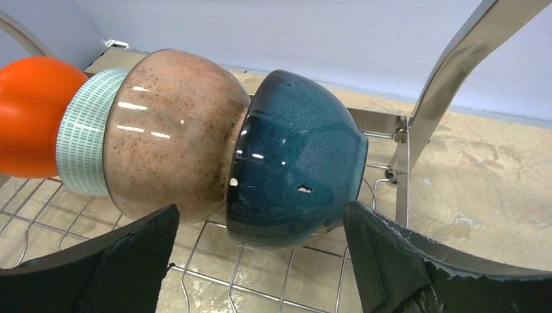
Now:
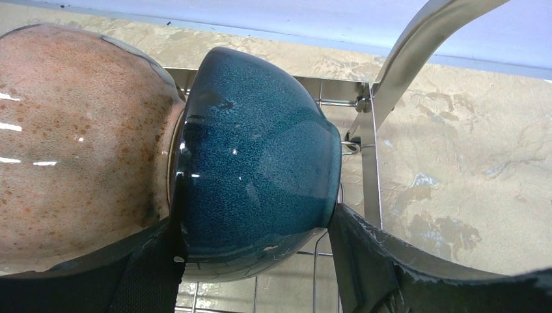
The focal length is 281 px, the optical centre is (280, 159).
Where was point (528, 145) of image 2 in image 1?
out of view
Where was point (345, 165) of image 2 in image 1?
[384, 196]
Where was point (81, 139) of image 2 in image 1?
[187, 112]
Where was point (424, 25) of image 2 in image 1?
[446, 61]
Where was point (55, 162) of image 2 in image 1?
[169, 124]
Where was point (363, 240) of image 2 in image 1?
on the gripper
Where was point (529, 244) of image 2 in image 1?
out of view
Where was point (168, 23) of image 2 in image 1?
[245, 71]
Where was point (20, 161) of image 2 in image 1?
[151, 119]
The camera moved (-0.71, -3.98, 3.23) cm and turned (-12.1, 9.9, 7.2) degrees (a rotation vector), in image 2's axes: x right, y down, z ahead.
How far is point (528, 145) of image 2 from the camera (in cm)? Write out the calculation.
In image 1: out of view, so can't triangulate
Estimated depth ≈ 27.1 cm
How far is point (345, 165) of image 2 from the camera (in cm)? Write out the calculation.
In image 1: (384, 196)
Lens distortion: small
Without the rotation = (384, 196) rotated by (12.1, -9.9, -7.2) degrees = (331, 126)
Parallax in y = 126 - 165 = -39 px
Pixels from centre = 126 - 159 = -33 px
Depth = (focal length × move down - pixels from centre × move ahead) / parallax = (281 × (-3.98) - (-33) × 3.23) / (-39) = (-1118.38 - (-106.59)) / (-39) = -1011.79 / (-39) = 25.9 cm
